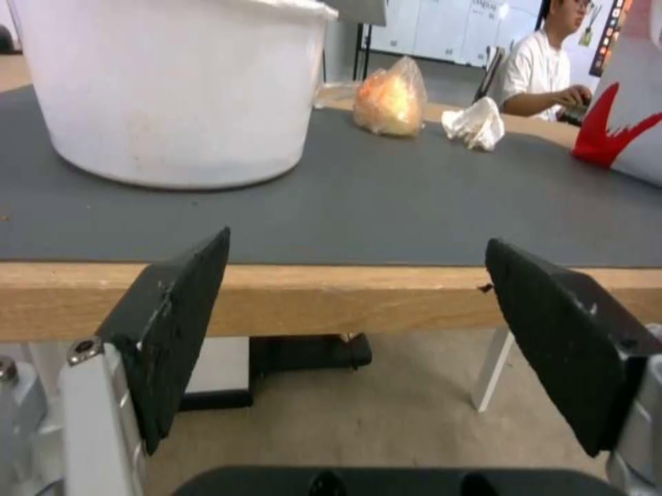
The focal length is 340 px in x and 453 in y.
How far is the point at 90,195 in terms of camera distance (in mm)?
196

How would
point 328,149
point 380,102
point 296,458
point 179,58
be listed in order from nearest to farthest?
point 179,58 → point 328,149 → point 380,102 → point 296,458

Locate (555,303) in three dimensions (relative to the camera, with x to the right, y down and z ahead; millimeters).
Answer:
(62, 11, 91)

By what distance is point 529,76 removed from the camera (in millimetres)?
1961

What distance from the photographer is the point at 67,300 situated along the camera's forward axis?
147 millimetres

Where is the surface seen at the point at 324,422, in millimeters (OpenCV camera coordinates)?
(-20, 413, 1058)

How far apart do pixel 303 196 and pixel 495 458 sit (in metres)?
1.10

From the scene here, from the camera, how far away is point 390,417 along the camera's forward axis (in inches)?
43.60

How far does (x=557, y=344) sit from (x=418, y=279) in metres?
0.10

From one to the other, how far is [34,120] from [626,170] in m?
0.69

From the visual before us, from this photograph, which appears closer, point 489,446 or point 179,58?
point 179,58

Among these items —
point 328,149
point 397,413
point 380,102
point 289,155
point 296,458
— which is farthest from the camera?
point 397,413

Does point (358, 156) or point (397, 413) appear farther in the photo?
point (397, 413)

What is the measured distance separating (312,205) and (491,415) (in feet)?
3.94

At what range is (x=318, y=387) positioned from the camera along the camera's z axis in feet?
3.79

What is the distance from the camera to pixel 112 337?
7.7cm

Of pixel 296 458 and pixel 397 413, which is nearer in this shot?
pixel 296 458

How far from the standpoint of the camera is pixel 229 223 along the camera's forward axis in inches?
7.80

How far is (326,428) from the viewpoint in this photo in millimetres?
1042

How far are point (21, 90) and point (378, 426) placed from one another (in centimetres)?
103.2

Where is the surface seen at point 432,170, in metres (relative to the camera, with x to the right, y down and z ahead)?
(0.104, -0.061, 0.344)

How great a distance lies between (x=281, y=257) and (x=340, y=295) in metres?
0.04

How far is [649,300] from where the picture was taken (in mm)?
226
